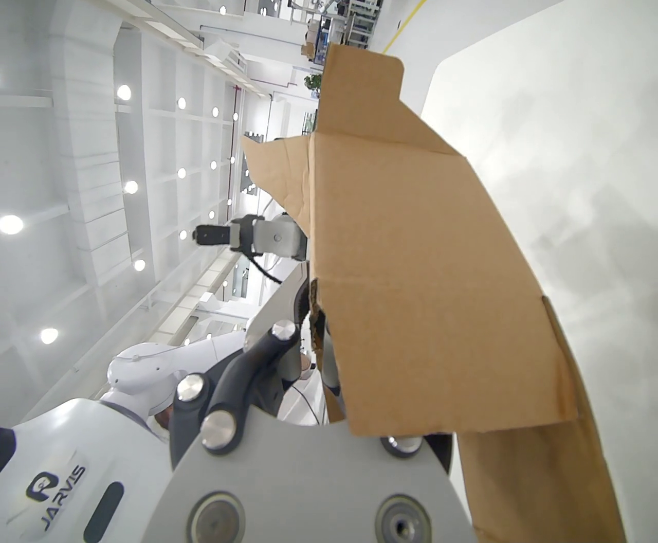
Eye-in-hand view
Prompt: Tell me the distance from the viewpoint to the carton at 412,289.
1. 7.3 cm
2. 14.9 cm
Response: 1

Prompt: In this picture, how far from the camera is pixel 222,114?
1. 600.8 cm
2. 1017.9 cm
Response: 1

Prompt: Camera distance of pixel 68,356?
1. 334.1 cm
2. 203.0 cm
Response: 1

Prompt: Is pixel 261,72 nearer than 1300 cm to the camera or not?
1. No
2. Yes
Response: 2

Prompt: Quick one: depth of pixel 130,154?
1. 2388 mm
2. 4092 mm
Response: 2

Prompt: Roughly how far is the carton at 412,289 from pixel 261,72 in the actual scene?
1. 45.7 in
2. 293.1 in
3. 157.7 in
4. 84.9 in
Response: 2

